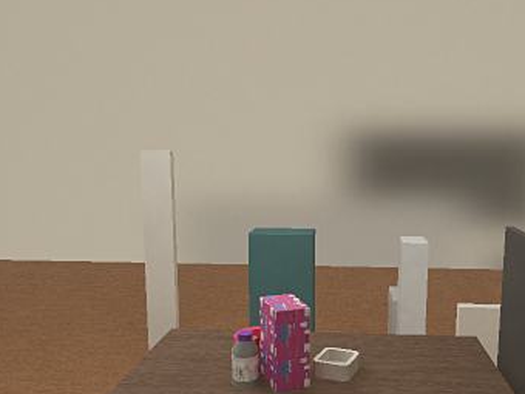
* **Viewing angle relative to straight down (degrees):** 85
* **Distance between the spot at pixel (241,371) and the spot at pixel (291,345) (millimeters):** 111
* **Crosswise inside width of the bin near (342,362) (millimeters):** 61
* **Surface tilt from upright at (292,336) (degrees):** 0
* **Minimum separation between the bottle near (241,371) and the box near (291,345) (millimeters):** 18
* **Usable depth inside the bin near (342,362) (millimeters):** 25
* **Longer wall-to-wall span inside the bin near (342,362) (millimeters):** 69
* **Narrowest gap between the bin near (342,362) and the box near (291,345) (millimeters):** 28
